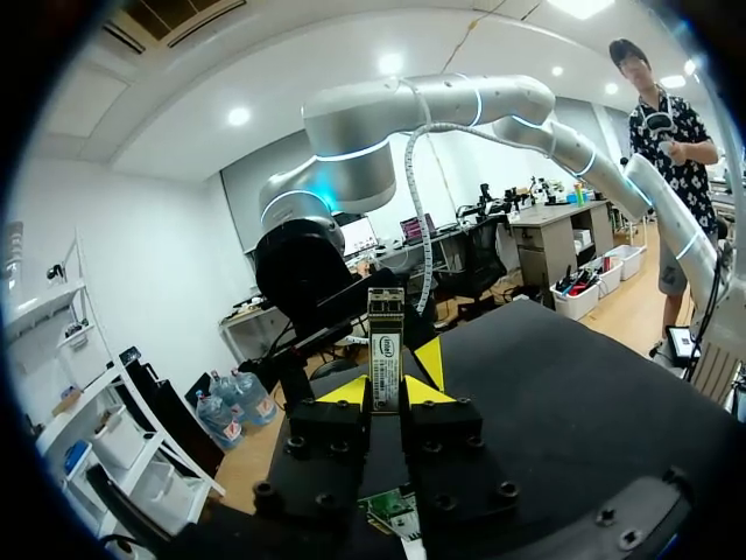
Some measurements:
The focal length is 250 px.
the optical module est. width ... 14 millimetres
